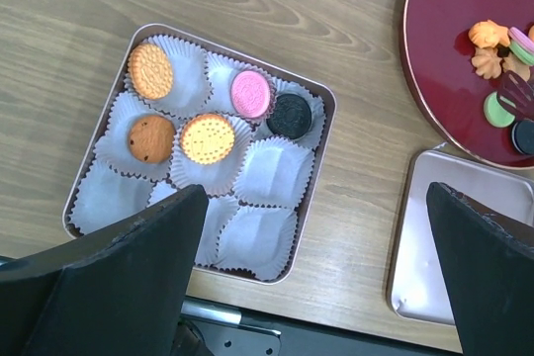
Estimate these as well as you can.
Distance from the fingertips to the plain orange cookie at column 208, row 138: 21cm.
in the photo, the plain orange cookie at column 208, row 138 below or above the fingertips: Above.
